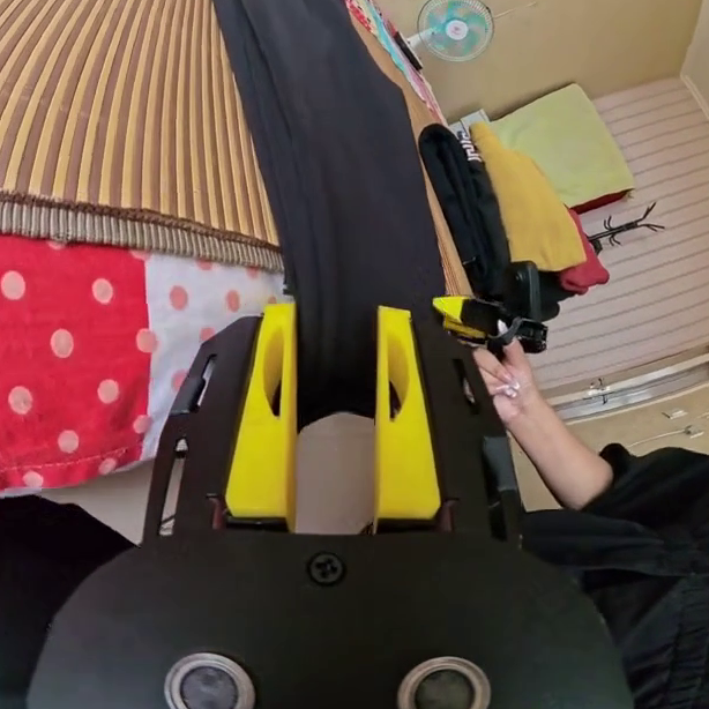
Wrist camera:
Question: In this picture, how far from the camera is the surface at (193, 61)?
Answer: 0.133 m from the camera.

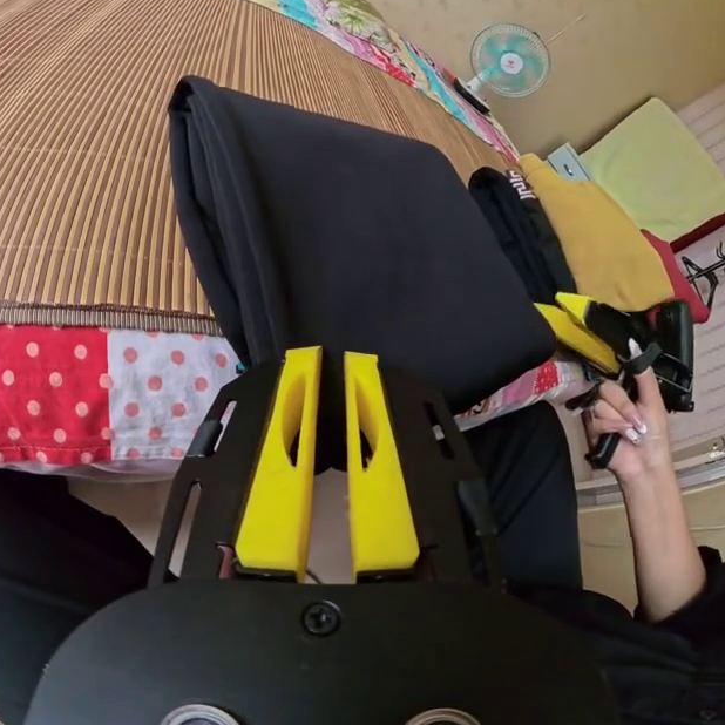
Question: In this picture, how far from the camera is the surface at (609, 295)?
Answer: 0.527 m from the camera.

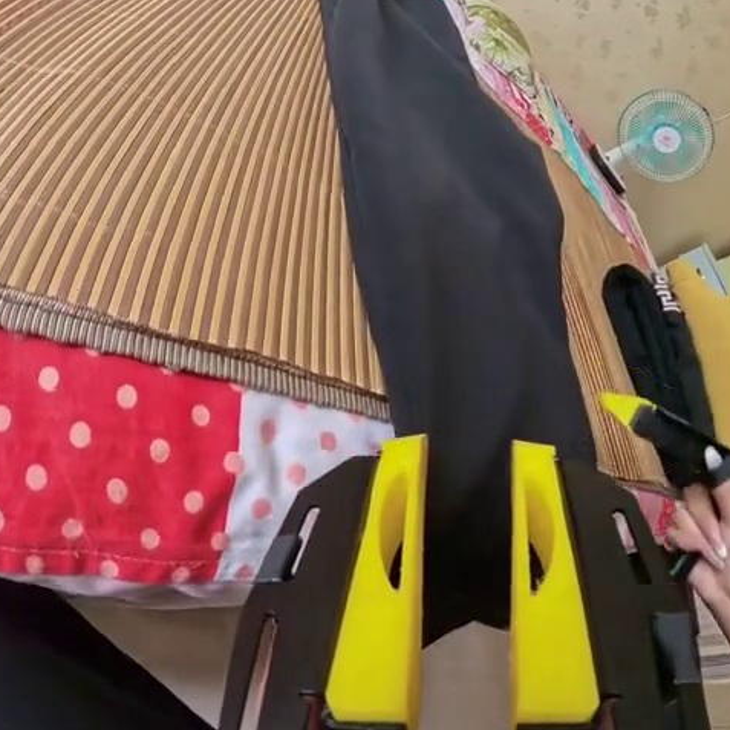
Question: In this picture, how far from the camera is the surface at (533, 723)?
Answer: 0.047 m from the camera.

